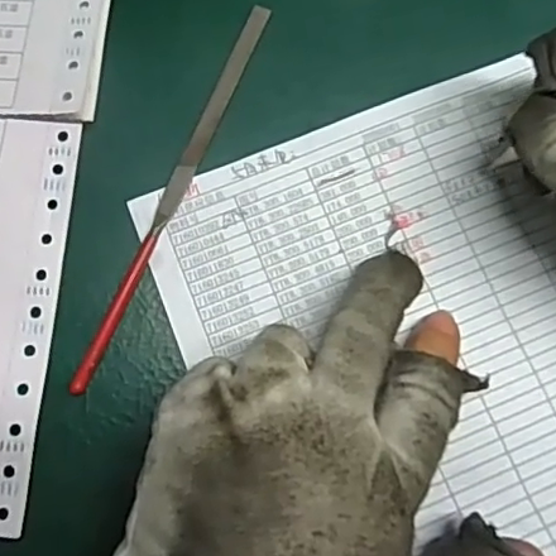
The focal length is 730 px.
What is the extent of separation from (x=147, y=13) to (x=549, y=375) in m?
0.20

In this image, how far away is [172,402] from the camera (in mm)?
229

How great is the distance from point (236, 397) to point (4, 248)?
100mm

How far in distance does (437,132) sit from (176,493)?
153mm

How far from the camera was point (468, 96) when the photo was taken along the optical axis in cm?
27.3

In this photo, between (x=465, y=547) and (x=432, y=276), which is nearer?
(x=465, y=547)

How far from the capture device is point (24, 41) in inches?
10.19

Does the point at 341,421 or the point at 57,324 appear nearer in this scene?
the point at 341,421

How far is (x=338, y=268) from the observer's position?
0.26 metres

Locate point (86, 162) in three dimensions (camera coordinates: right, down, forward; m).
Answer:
(-0.069, -0.042, 0.257)

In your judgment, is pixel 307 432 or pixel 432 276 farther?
pixel 432 276

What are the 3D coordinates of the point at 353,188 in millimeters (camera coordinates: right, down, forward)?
(27, -33, 265)

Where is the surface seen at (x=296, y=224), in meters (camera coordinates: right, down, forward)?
(0.006, -0.020, 0.262)

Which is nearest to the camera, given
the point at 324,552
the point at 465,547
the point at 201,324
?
the point at 324,552

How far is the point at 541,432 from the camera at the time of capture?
0.842ft

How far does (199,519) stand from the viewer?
0.698 ft

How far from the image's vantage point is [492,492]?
25.3cm

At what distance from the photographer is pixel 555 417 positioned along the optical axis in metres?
0.26

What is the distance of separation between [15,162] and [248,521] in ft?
0.47

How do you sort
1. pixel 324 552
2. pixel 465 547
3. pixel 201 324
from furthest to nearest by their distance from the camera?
pixel 201 324 → pixel 465 547 → pixel 324 552

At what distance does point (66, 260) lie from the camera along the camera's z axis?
9.96 inches

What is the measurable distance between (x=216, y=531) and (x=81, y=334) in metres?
0.08

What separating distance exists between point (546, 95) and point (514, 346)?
3.39 inches
